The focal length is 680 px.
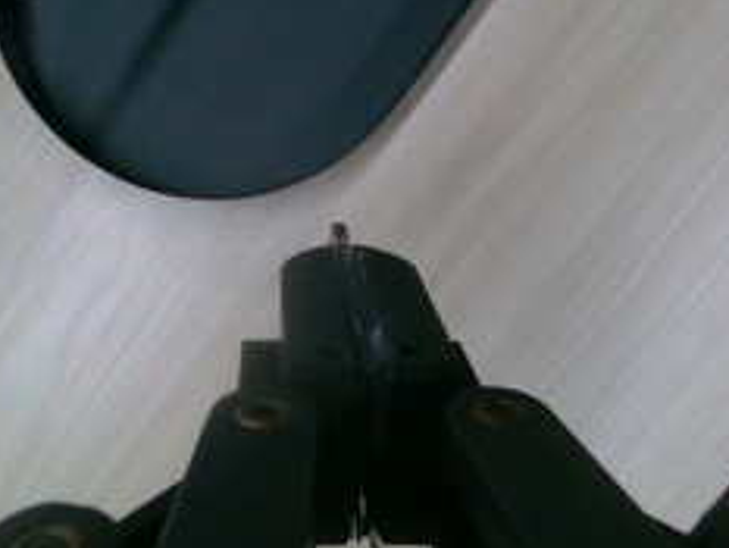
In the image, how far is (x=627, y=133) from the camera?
10.59 inches

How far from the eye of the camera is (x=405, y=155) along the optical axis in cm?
26.0

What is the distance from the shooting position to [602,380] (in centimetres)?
28.0

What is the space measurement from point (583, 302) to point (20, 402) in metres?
0.223

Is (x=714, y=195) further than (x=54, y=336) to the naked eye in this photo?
Yes

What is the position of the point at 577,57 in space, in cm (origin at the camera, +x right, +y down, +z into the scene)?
(7.8, -8.1, 26.3)

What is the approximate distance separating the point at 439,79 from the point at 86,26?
13.3cm

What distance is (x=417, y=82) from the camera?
0.843ft

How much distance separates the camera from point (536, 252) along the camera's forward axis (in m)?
0.270

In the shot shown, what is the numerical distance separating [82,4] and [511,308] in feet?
0.650

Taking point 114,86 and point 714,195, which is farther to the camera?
point 714,195

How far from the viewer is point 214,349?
25.9cm

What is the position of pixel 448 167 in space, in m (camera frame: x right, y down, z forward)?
(0.031, -0.040, 0.262)

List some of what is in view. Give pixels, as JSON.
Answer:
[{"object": "thin metal key ring", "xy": [339, 233]}]

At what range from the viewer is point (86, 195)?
246 millimetres

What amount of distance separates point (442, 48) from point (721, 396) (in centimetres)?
17.4

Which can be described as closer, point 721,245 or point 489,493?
point 489,493

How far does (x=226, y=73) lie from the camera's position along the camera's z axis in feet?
0.812
